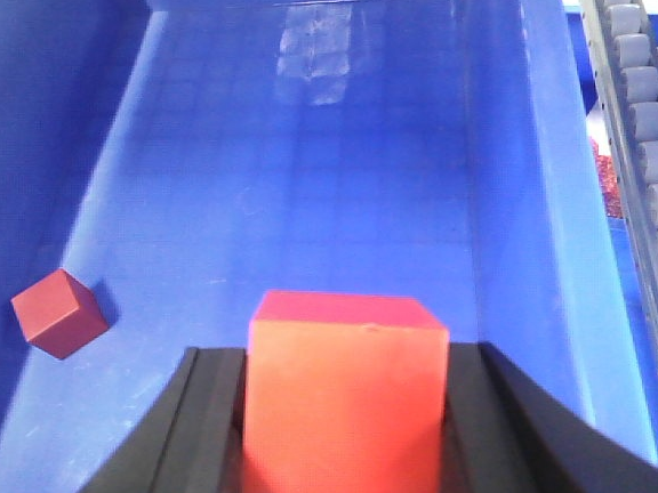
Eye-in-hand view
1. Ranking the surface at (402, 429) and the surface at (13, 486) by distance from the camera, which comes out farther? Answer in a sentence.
The surface at (13, 486) is deeper.
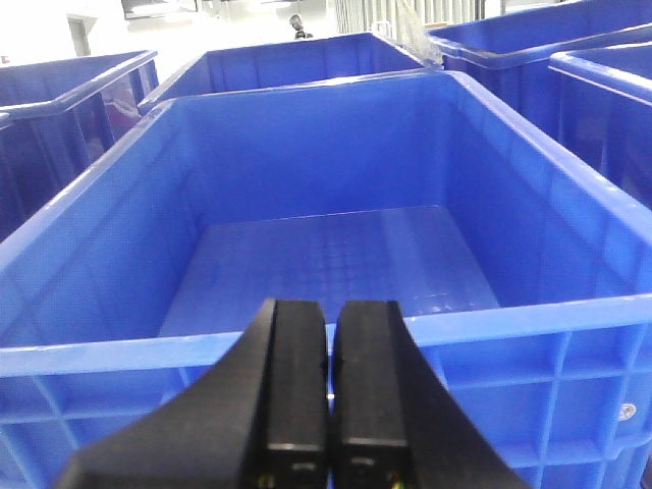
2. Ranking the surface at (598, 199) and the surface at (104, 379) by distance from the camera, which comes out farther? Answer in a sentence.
The surface at (598, 199) is deeper.
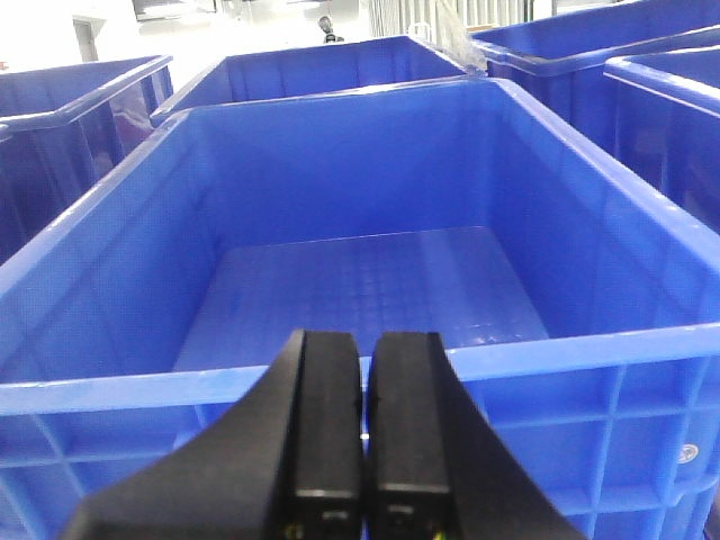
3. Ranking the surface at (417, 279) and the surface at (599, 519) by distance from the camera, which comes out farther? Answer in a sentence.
The surface at (417, 279) is deeper.
